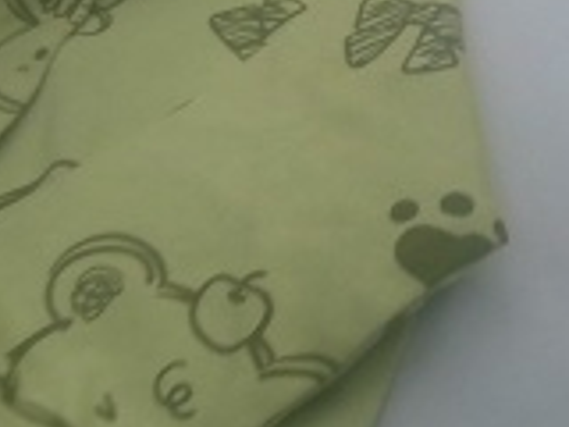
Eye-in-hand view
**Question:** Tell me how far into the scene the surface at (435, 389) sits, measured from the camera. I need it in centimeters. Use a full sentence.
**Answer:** From where the picture was taken, the surface at (435, 389) is about 17.6 centimeters away.

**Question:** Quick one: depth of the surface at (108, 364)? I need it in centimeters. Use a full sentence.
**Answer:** From the viewpoint of this photo, the surface at (108, 364) is 17.5 centimeters away.

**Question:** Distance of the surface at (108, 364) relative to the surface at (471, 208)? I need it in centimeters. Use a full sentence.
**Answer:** The surface at (108, 364) lies at a distance from the surface at (471, 208) of about 8.8 centimeters.

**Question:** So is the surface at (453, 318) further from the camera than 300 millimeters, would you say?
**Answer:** no

